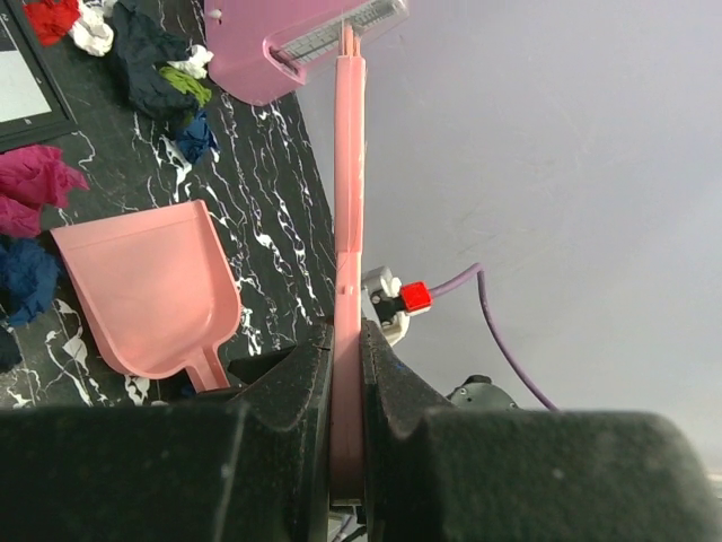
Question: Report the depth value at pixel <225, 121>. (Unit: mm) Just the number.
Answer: 464

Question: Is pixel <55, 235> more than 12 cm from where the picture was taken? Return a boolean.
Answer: true

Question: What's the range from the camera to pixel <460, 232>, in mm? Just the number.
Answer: 635

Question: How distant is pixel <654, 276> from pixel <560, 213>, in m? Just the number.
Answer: 0.145

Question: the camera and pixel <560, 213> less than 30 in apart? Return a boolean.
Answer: true

